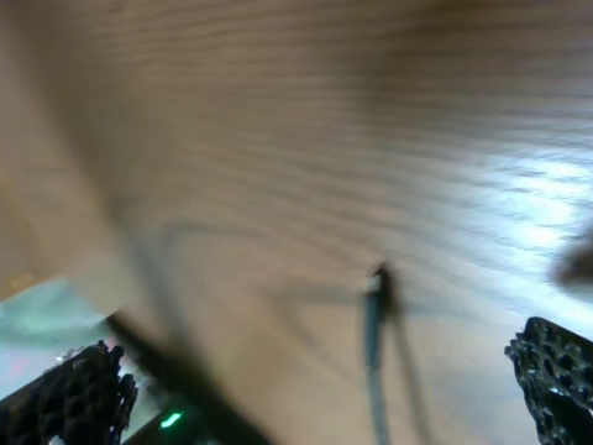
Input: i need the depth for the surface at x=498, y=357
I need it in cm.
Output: 12.2 centimetres.
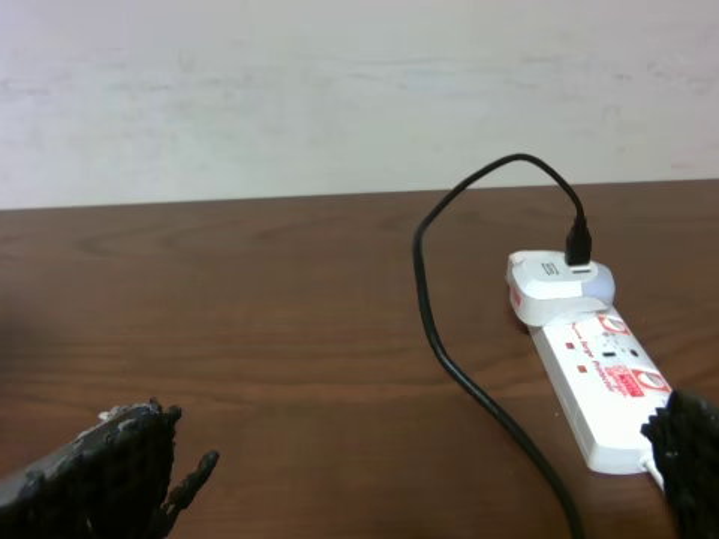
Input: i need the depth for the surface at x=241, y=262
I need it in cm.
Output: 49.5 centimetres.
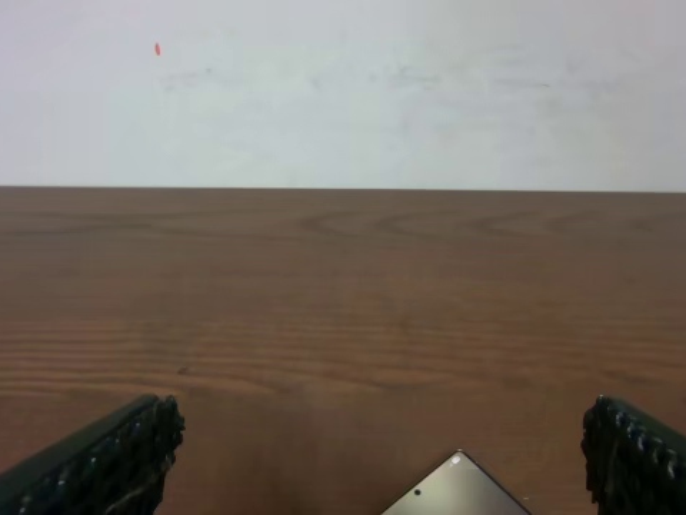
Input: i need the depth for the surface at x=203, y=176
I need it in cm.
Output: 61.0 centimetres.
